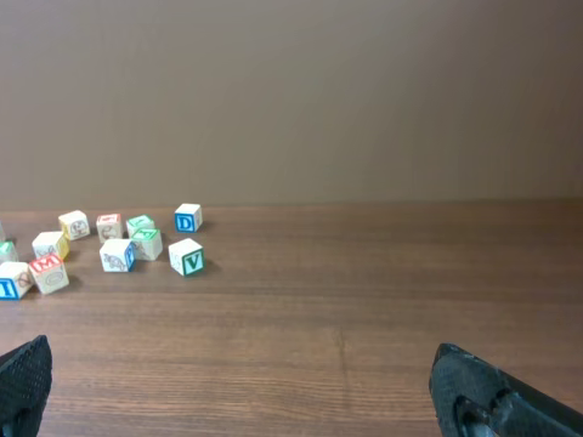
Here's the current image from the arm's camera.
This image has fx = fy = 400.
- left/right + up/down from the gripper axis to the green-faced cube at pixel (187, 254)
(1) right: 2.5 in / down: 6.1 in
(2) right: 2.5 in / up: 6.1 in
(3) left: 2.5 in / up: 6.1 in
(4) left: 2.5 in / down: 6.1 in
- 4
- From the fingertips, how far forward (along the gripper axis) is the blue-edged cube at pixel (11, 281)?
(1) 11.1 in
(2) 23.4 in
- 1
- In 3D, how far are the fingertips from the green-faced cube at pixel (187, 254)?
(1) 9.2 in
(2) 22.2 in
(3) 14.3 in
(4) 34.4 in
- 3
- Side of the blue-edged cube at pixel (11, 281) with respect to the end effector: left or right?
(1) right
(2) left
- 2
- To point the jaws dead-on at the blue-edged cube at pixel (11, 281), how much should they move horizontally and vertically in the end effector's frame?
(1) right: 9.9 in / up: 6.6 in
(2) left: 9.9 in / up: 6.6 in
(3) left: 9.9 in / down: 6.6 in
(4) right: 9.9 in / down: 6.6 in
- 3
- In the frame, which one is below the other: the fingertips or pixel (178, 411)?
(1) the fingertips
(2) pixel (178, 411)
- 2
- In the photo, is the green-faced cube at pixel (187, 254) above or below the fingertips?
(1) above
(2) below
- 1
